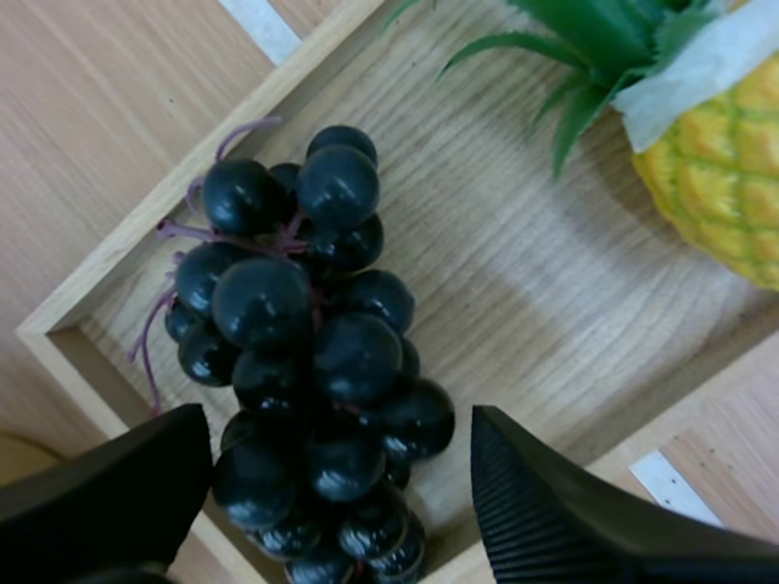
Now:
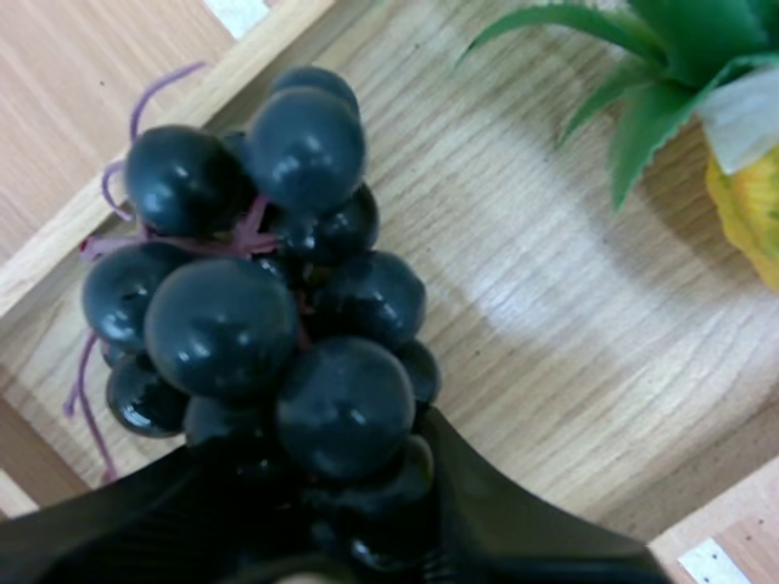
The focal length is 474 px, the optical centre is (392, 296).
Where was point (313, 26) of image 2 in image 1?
[333, 53]
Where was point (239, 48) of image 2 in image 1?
[278, 71]
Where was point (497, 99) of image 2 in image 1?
[477, 102]
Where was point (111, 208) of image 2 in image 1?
[182, 199]
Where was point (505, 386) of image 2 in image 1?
[490, 333]
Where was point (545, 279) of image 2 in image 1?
[520, 244]
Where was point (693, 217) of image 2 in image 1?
[638, 192]
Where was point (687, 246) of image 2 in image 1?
[634, 216]
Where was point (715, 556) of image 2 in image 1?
[673, 481]
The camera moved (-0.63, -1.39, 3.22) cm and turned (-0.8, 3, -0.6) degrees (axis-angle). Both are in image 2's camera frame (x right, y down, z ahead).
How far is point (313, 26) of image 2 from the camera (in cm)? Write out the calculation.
Same point in image 1: (333, 53)
Lens distortion: small
Without the rotation = (333, 53) rotated by (0.8, -3, 0.6) degrees = (310, 42)
Parallax in y = 42 - 26 = 16 px
Pixels from centre = 42 - 296 = -254 px
Depth = (focal length * move down - pixels from centre * move ahead) / parallax = (474 * (-1.39) - (-254) * 3.22) / 16 = (-658.86 - (-817.88)) / 16 = 159.02 / 16 = 9.9 cm
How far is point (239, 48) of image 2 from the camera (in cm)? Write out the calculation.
Same point in image 1: (278, 71)
Lens distortion: small
Without the rotation = (278, 71) rotated by (0.8, -3, 0.6) degrees = (253, 58)
Parallax in x = 253 - 239 = 14 px
Pixels from centre = 253 - 392 = -139 px
Depth = (focal length * move right - pixels from centre * move ahead) / parallax = (474 * (-0.63) - (-139) * 3.22) / 14 = (-298.62 - (-447.58)) / 14 = 148.96 / 14 = 10.6 cm
